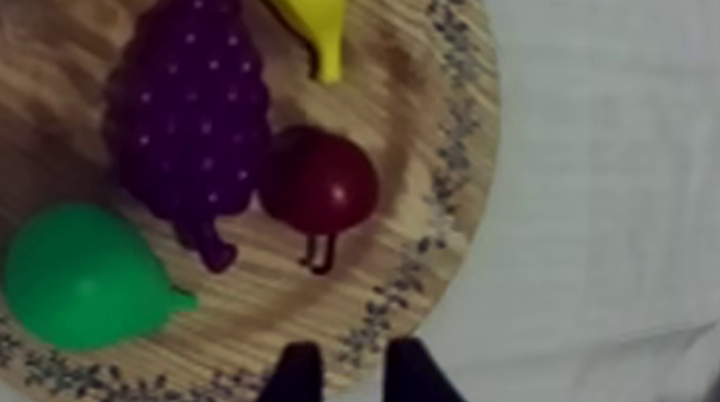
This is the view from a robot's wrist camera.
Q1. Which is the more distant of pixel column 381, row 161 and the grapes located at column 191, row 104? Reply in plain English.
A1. Of pixel column 381, row 161 and the grapes located at column 191, row 104, the one with the larger depth is pixel column 381, row 161.

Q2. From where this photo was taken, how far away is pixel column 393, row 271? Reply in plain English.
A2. Pixel column 393, row 271 has a depth from the camera of 40.6 cm.

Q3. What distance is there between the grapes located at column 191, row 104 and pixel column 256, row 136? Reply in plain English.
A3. A straight line from the grapes located at column 191, row 104 to pixel column 256, row 136 would be 3.3 cm long.

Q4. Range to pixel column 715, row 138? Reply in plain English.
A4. Pixel column 715, row 138 appears at a camera distance of 48.6 cm.

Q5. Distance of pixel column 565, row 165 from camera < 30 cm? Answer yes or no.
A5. No

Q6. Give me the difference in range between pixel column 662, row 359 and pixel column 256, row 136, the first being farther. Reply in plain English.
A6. Pixel column 662, row 359 is farther from the camera than pixel column 256, row 136 by 16.2 cm.

